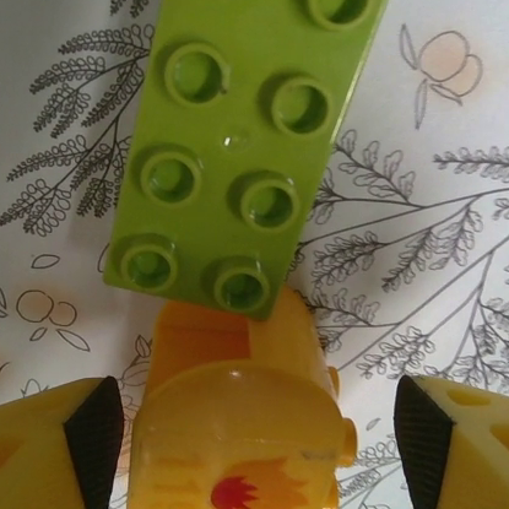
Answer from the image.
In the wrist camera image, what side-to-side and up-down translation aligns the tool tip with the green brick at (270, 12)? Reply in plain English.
About 0.1 cm to the right and 6.9 cm up.

